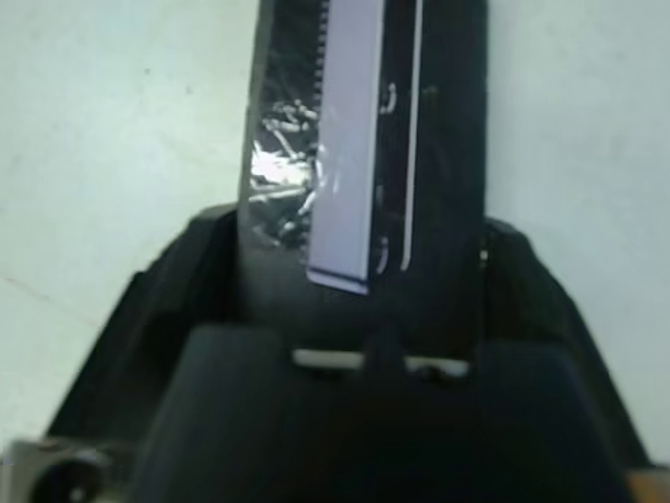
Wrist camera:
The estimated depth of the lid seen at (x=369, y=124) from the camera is 99 mm.
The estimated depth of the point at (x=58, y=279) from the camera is 117 mm.
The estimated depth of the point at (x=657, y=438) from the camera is 111 mm.
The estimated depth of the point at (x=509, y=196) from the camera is 120 mm.
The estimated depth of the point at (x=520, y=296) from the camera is 82 mm.
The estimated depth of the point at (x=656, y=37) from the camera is 127 mm.
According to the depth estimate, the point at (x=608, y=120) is 123 mm from the camera.
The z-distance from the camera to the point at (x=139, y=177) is 121 mm.
